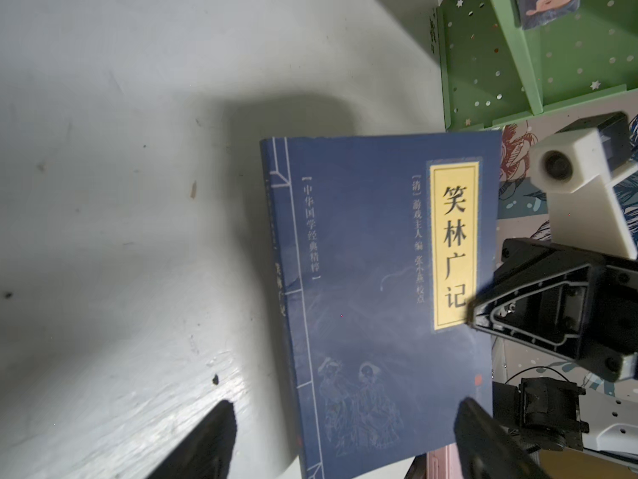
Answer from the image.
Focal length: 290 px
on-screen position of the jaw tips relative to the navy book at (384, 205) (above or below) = below
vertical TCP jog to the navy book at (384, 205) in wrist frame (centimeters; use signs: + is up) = 3.8
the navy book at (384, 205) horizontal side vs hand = right
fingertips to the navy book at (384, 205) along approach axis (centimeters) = 8.3
